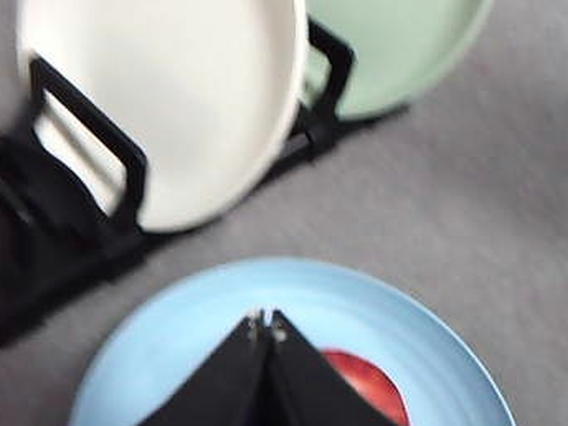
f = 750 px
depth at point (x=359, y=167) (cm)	49.3
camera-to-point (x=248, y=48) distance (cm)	37.6
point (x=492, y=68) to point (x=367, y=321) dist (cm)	28.2
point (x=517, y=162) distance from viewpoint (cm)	51.9
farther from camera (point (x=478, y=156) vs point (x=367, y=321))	point (x=478, y=156)
